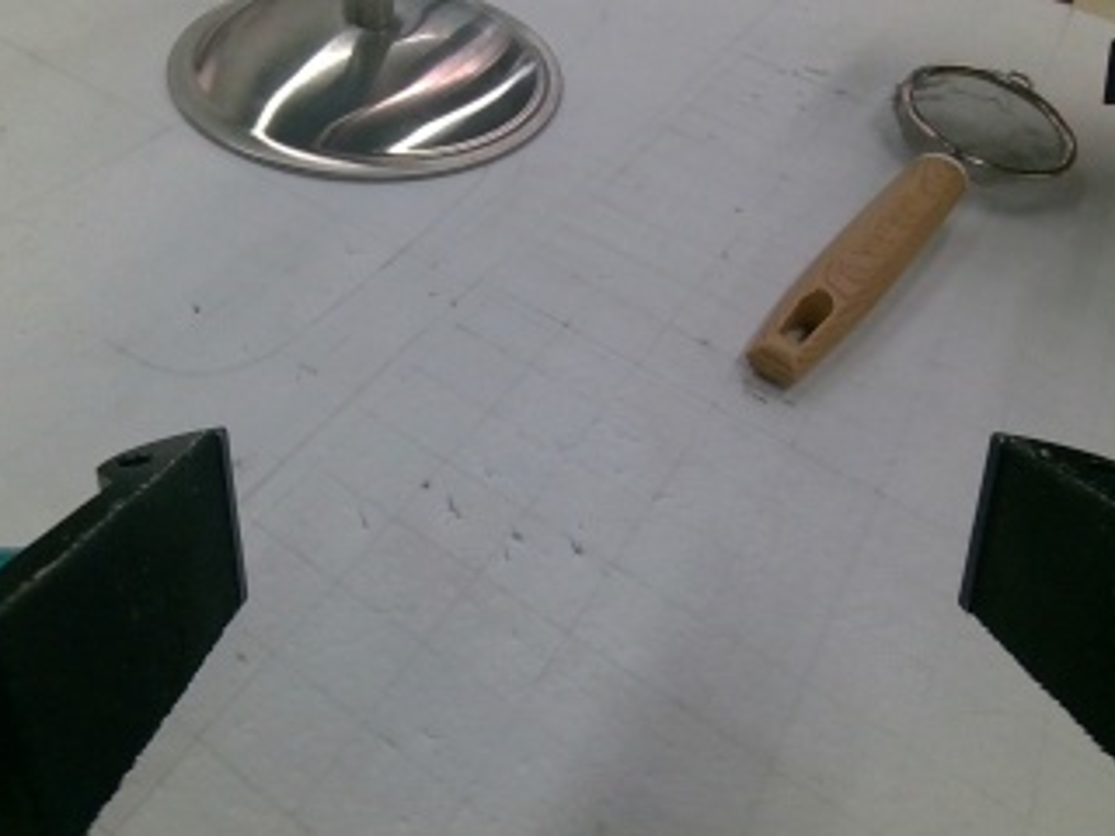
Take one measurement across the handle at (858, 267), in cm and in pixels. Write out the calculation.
True span ≈ 2.2 cm
Endpoints: (830, 242), (884, 291)
Span in the image = √((884 - 830)² + (291 - 242)²) = 73 px
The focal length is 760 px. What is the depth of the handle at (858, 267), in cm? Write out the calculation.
Depth = focal length · true span / span in the image = 760 · 2.2 / 73 = 22.9 cm
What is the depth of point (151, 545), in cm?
6.8
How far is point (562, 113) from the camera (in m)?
0.30
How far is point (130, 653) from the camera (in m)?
0.07
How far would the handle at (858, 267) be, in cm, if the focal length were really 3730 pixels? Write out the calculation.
Depth = focal length · true span / span in the image = 3730 · 2.2 / 73 = 112.4 cm
